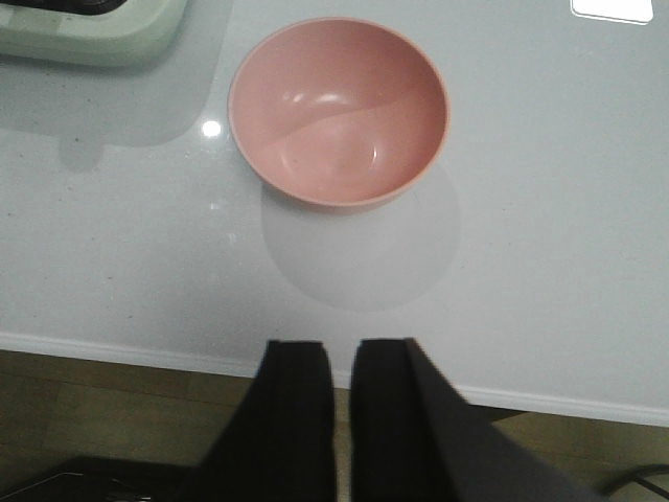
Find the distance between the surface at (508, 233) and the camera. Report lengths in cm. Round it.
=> The surface at (508, 233) sits about 35 centimeters away.
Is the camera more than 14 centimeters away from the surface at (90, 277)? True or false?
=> true
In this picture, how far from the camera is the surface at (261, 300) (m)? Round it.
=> Approximately 0.33 meters.
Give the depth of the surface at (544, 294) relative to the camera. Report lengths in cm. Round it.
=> The surface at (544, 294) sits about 34 centimeters away.
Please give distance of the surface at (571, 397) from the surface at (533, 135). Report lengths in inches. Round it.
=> My estimate is 7 inches.
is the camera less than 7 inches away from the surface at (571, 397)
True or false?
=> false
